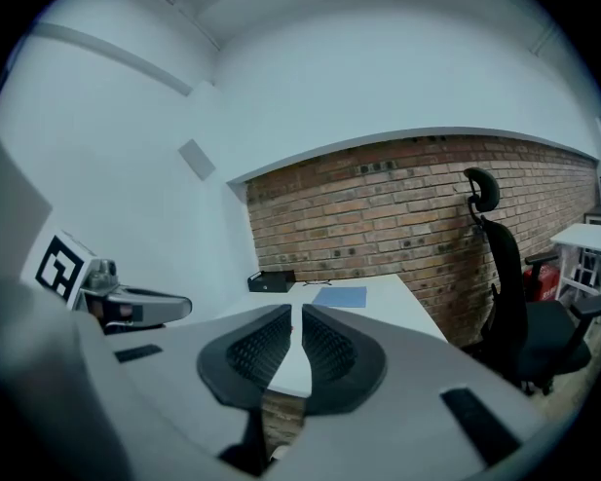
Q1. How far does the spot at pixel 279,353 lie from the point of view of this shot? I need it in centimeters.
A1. The depth is 8.7 cm.

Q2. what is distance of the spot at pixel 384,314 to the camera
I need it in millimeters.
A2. Looks like 414 mm.

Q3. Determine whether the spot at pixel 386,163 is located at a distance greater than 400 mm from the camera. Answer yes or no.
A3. yes

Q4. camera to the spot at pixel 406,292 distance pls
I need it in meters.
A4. Depth: 0.496 m.

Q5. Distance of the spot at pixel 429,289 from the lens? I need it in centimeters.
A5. 63.9 cm.

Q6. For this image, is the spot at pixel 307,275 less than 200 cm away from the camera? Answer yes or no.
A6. yes

